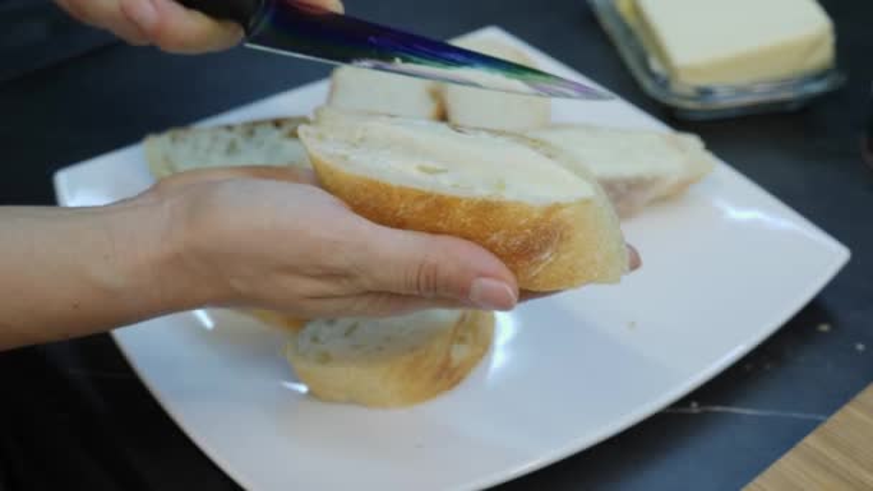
1. please estimate depth for the slice of white bread at (474,194)
[A] 92 cm [B] 47 cm
B
2. please estimate depth for the point at (345,240)
[A] 29 cm [B] 69 cm [C] 105 cm [D] 45 cm
D
3. please estimate depth for the point at (590,392)
[A] 53 cm [B] 99 cm [C] 29 cm [D] 184 cm
A
4. please estimate depth for the point at (745,108)
[A] 254 cm [B] 489 cm [C] 132 cm [D] 69 cm
D
5. please estimate depth for the point at (325,260)
[A] 30 cm [B] 46 cm
B
6. In three-dimensional space, how far apart are the slice of white bread at (474,194) and the point at (325,260)?
[A] 15 cm [B] 4 cm [C] 6 cm [D] 9 cm
C
